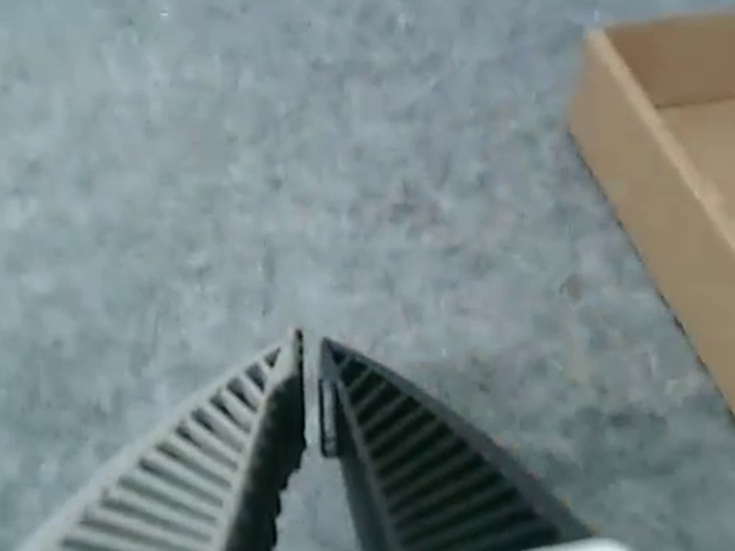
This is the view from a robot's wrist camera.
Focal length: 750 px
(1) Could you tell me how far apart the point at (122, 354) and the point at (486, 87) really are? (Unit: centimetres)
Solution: about 17.1 cm
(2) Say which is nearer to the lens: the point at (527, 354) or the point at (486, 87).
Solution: the point at (527, 354)
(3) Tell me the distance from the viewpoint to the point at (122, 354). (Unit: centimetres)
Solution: about 21.7 cm
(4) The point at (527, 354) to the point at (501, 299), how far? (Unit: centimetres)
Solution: about 2.0 cm
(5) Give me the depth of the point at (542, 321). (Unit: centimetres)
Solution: about 22.8 cm
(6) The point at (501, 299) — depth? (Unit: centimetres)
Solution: about 23.2 cm
